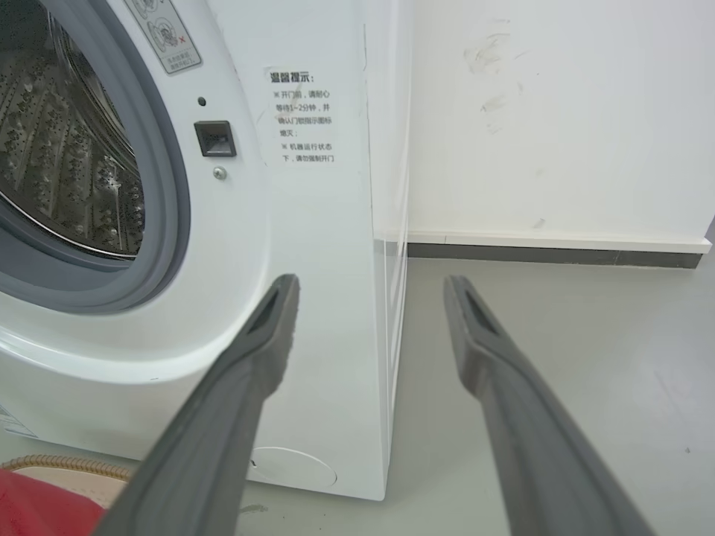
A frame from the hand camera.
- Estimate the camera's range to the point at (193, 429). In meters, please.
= 0.065
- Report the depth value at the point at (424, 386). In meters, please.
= 0.640
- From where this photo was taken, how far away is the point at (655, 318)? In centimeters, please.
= 72.1
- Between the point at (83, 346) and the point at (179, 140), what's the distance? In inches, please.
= 11.9
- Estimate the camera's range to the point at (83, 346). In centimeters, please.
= 40.2
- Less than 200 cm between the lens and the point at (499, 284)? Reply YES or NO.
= YES
